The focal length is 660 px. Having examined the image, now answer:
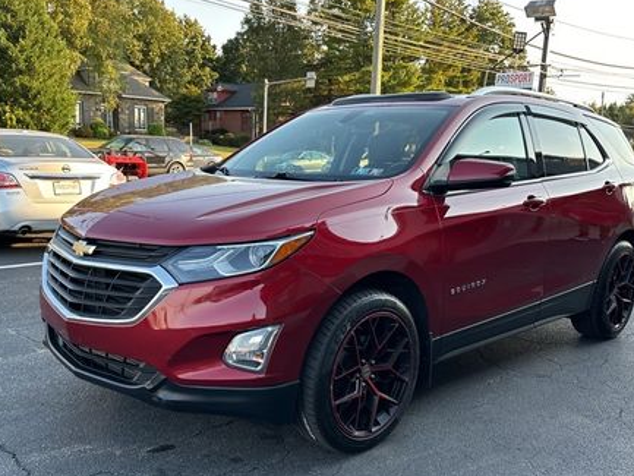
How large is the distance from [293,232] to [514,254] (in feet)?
5.77

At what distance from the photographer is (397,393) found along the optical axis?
3455 mm

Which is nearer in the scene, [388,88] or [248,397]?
[248,397]

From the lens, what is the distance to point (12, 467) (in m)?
3.04

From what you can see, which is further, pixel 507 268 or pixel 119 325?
pixel 507 268

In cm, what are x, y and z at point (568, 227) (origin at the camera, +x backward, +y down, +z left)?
(-458, -7, -172)

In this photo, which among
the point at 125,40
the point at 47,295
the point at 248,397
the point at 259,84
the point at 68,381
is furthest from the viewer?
the point at 259,84

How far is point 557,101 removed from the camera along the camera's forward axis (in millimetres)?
4982

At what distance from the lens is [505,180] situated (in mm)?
3932

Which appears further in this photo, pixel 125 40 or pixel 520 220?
pixel 125 40

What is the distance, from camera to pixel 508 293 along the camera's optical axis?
161 inches

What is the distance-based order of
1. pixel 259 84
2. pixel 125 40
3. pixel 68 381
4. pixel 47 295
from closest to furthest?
pixel 47 295 < pixel 68 381 < pixel 125 40 < pixel 259 84

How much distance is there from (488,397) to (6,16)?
30564 mm

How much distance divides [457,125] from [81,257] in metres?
2.20

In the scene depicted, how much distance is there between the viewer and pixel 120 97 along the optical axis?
181ft

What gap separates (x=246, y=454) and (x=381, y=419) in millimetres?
722

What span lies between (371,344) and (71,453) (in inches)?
62.8

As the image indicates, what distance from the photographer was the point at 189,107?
6940 cm

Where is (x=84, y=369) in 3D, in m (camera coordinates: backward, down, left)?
(-3.14, 0.64, 1.13)

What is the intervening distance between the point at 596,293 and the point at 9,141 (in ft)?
23.4

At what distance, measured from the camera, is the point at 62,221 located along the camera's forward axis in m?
3.56

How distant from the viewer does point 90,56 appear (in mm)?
42341

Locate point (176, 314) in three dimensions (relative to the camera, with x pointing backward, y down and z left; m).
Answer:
(-2.76, 0.32, 0.60)
